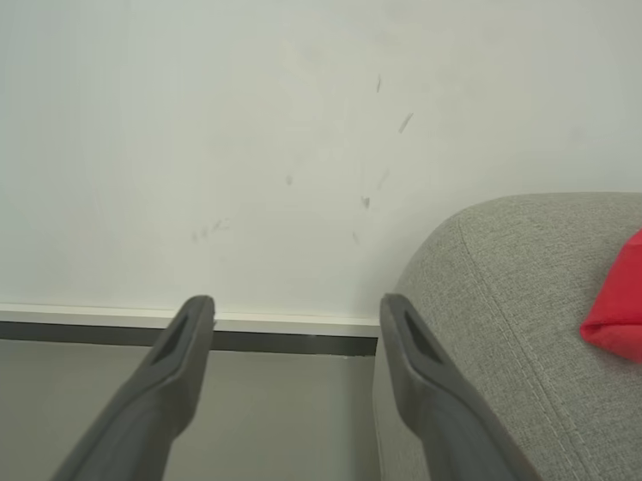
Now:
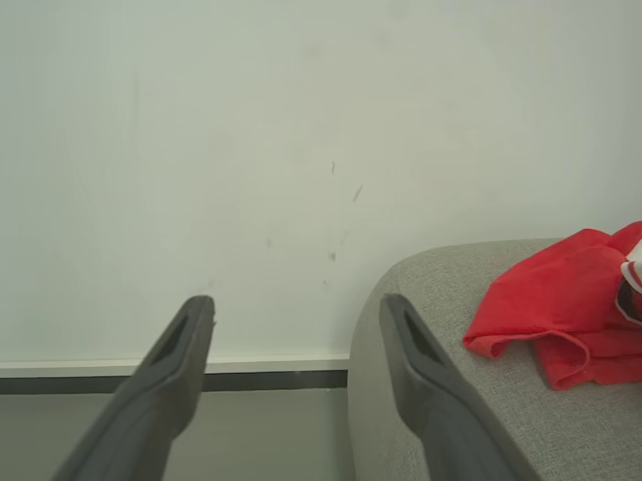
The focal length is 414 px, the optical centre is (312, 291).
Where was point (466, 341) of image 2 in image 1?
[586, 330]
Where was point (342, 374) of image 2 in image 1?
[371, 341]
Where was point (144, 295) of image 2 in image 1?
[137, 235]
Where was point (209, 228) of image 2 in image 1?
[217, 155]
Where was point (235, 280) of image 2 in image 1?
[246, 224]
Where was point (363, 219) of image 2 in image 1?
[411, 155]
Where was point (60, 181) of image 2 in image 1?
[33, 83]
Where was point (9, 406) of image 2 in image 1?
out of view
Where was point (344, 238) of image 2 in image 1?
[384, 179]
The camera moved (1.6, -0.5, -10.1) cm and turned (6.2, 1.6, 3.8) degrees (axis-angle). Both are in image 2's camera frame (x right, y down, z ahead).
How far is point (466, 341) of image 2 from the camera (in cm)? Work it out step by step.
In image 1: (586, 330)
Lens distortion: small
Corrected for the turn = (586, 330) rotated by (-6.2, -1.6, -3.8) degrees = (577, 357)
Disparity in x = 577 - 466 = 111 px
Pixels from centre = 577 - 312 = 265 px
Depth = (focal length × move right - pixels from centre × move ahead) / disparity = (414 × 1.6 - 265 × (-10.1)) / 111 = (662.4 - (-2676.5)) / 111 = 3338.9 / 111 = 30.1 cm
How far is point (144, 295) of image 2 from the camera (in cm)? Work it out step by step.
In image 1: (137, 235)
Lens distortion: small
Corrected for the turn = (137, 235) rotated by (-6.2, -1.6, -3.8) degrees = (123, 292)
Disparity in x = 123 - 144 = -21 px
Pixels from centre = 123 - 312 = -189 px
Depth = (focal length × move right - pixels from centre × move ahead) / disparity = (414 × 1.6 - (-189) × (-10.1)) / (-21) = (662.4 - 1908.9) / (-21) = -1246.5 / (-21) = 59.4 cm
